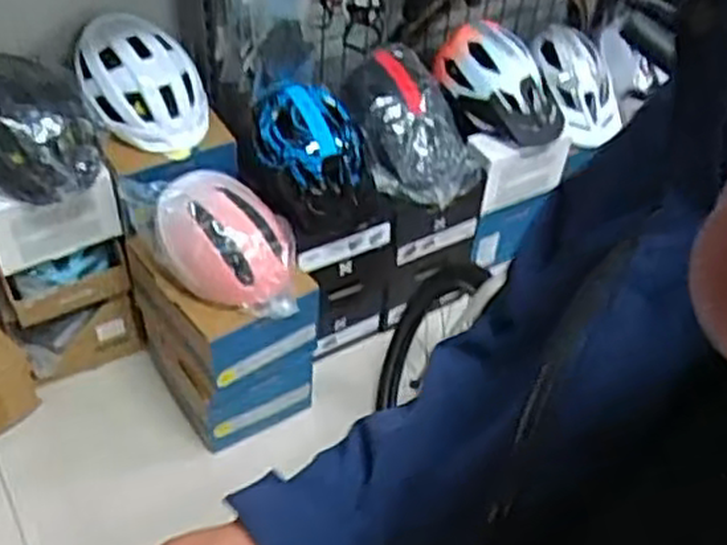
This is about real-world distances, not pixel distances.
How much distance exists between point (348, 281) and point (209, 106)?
427 mm

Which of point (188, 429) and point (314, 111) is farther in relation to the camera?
point (188, 429)

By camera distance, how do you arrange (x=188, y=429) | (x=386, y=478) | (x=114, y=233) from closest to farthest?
(x=386, y=478), (x=114, y=233), (x=188, y=429)

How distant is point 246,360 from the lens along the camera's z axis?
153.4 cm

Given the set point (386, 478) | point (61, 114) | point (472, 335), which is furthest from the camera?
point (61, 114)

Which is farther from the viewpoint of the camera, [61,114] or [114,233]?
[114,233]

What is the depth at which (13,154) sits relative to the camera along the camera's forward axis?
1413mm

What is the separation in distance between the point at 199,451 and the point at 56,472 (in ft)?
0.894

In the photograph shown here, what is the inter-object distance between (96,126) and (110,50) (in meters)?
0.148

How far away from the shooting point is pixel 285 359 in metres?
1.595

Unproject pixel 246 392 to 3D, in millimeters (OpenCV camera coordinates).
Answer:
(-220, 226, 1583)

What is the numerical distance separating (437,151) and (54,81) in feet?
2.329

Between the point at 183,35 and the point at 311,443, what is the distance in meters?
0.874

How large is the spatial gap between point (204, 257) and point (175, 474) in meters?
0.517

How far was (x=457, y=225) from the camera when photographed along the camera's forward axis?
1.739 metres

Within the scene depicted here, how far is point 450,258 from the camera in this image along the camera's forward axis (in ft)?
5.929

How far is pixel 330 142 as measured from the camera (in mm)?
1587

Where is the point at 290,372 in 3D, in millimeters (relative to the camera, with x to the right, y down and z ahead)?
(-141, 195, 1629)

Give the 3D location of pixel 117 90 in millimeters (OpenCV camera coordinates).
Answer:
(-434, -321, 1486)

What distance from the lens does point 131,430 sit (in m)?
1.720

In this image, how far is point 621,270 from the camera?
28.2 cm

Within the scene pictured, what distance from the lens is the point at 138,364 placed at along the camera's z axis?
1.793 meters
